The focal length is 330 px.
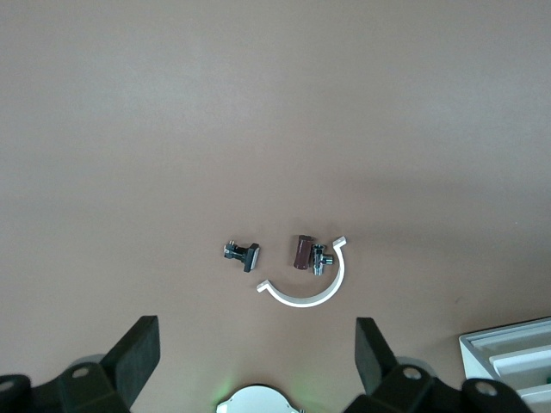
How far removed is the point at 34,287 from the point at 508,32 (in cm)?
102.4

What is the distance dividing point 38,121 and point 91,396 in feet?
2.269

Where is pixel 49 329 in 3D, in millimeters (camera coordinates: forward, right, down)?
(725, -502, 263)

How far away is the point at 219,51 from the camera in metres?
0.579

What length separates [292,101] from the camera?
594 millimetres

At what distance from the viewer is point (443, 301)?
672 mm

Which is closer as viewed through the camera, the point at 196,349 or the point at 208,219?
the point at 208,219

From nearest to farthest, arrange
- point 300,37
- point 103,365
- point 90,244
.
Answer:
point 103,365 < point 300,37 < point 90,244

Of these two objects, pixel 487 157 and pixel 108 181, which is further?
pixel 108 181

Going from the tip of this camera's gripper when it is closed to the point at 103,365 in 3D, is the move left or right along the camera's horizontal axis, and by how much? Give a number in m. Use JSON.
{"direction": "left", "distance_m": 0.052}

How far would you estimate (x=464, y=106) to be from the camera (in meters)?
0.583

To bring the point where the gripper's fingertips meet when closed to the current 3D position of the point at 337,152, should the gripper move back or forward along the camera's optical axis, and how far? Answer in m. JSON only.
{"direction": "forward", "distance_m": 0.447}

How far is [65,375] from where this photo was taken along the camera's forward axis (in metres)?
0.107

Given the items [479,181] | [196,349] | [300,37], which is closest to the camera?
[300,37]

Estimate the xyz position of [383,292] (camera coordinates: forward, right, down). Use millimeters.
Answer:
(672, 213, 167)

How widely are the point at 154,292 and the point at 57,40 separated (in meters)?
0.501

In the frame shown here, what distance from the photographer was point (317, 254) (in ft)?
2.099

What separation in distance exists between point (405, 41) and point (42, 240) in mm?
789

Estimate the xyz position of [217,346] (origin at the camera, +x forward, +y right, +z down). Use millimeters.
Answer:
(717, -131, 294)

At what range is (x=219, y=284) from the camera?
0.683 m

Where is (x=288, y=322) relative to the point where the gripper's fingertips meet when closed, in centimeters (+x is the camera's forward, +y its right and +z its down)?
(53.3, 3.2, 17.2)

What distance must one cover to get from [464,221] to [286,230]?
0.340 meters

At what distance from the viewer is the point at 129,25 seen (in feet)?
1.885

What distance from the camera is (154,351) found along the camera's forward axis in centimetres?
14.7

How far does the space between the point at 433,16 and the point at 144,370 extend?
0.650 m

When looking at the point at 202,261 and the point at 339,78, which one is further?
the point at 202,261

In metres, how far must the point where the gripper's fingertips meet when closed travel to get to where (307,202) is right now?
0.482
